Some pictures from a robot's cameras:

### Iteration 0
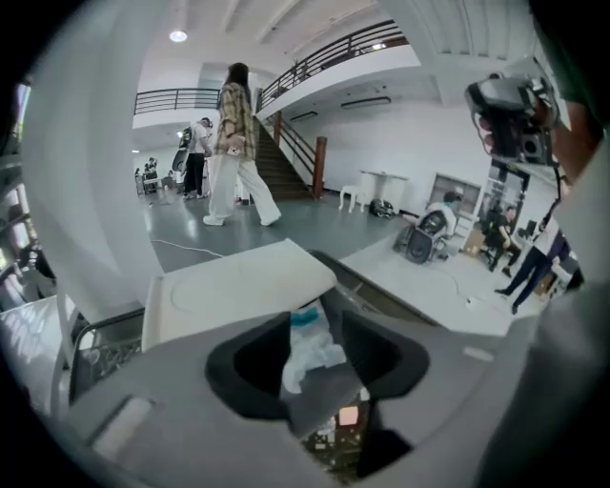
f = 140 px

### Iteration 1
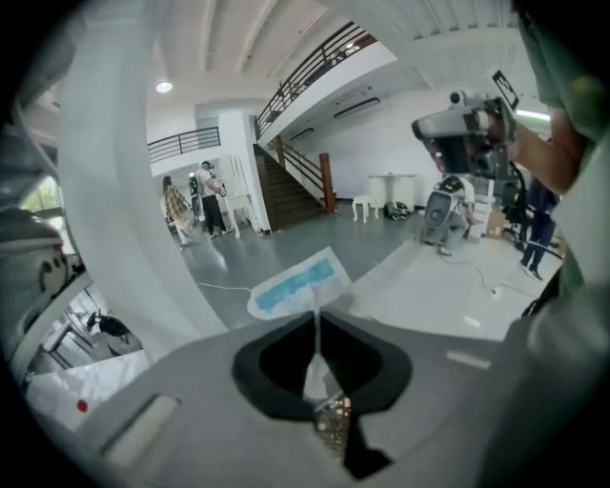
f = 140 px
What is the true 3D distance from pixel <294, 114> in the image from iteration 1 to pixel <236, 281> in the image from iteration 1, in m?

3.98 meters

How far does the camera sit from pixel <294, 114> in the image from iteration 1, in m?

2.93 meters

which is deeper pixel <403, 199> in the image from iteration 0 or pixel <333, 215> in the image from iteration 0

pixel <403, 199> in the image from iteration 0

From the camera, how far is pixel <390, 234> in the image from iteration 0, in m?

1.80 meters

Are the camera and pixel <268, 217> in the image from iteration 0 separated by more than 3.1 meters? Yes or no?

no

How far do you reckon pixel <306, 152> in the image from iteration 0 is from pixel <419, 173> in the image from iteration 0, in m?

2.62 meters

